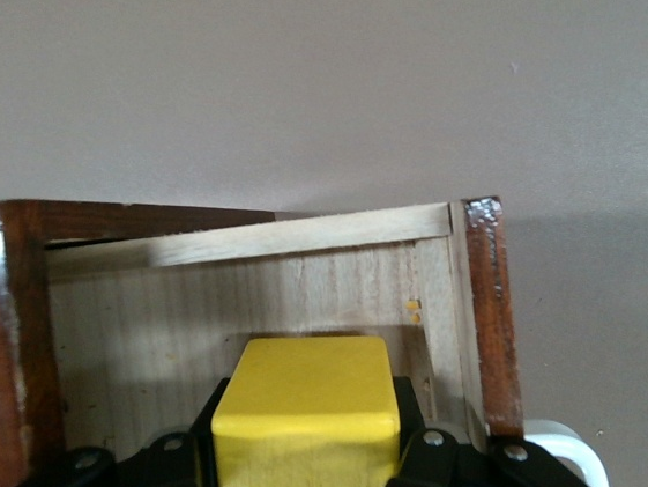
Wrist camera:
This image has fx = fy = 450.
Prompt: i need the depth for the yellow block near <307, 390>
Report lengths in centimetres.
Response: 12.7 cm

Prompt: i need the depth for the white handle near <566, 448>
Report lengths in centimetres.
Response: 14.6 cm

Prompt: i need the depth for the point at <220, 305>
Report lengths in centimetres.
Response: 17.0 cm

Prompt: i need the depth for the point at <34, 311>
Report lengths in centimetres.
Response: 12.0 cm

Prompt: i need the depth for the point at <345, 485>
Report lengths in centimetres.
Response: 11.7 cm

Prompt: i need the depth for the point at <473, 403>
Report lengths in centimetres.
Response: 12.9 cm

